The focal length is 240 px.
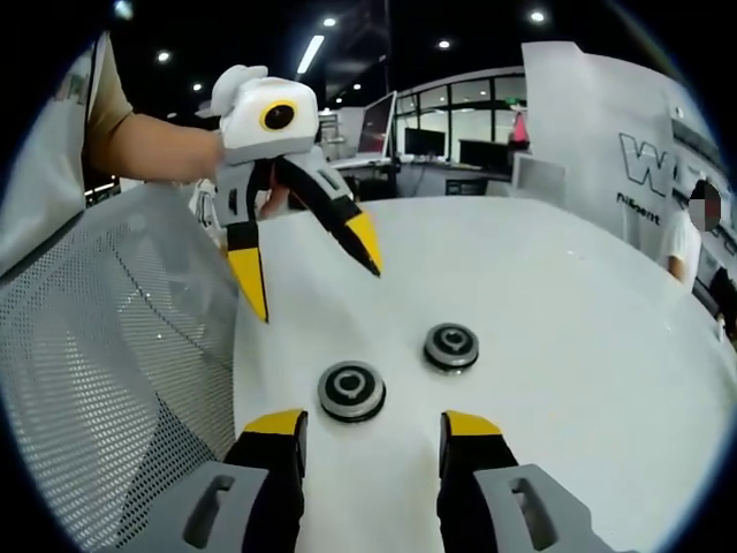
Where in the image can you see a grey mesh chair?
(115, 346)

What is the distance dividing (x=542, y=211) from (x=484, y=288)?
70.4 centimetres

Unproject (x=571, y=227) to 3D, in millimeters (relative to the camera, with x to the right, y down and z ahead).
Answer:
(624, -204, 551)

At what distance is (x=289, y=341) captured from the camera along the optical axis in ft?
0.664

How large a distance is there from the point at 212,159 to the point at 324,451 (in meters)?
0.259

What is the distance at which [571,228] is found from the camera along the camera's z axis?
544 mm

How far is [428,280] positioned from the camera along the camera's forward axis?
0.282m

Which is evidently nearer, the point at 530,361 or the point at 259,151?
the point at 259,151

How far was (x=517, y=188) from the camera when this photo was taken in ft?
4.757

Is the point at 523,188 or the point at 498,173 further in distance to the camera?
the point at 498,173

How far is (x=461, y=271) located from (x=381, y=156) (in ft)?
1.754

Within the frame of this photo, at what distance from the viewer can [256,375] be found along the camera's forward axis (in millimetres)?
170

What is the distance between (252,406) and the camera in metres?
0.146

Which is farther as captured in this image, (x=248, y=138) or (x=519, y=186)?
(x=519, y=186)

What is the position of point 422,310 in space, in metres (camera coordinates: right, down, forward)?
(0.049, 0.017, 0.236)

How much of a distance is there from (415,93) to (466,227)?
174.28 inches

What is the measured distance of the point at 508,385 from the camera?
0.155m

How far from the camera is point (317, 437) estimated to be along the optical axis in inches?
5.11

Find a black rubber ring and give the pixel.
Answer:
(328, 392)
